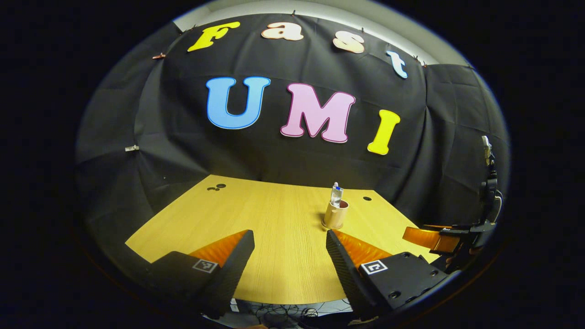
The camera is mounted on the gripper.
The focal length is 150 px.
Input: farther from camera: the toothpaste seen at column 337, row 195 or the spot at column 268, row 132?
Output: the spot at column 268, row 132
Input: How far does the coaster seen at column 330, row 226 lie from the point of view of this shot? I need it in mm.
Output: 493 mm
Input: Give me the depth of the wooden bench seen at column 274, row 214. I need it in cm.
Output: 55.8 cm
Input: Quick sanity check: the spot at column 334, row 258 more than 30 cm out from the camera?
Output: no
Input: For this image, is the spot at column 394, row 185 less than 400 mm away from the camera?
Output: no
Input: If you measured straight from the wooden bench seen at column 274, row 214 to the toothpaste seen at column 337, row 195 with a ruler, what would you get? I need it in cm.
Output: 26.1 cm
